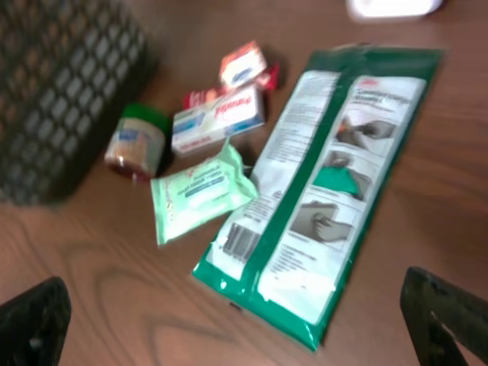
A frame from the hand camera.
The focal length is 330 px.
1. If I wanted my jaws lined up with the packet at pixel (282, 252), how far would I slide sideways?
4.7 cm right.
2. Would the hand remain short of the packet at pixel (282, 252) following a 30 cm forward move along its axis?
No.
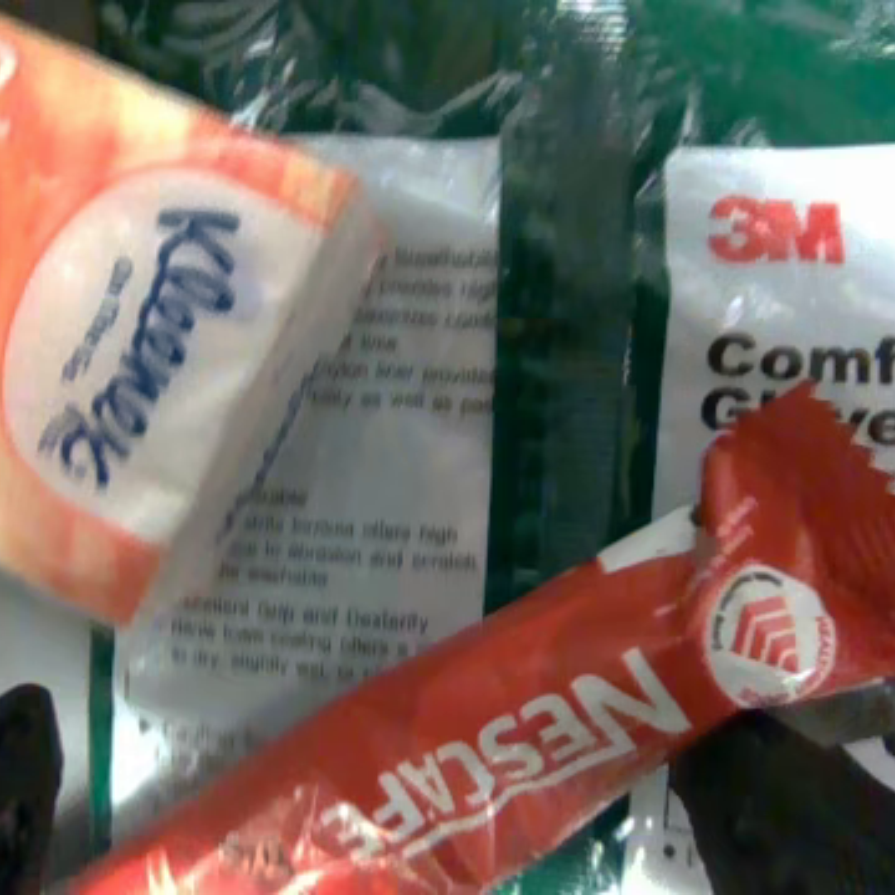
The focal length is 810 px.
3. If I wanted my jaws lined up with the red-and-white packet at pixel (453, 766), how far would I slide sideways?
1.0 cm right.
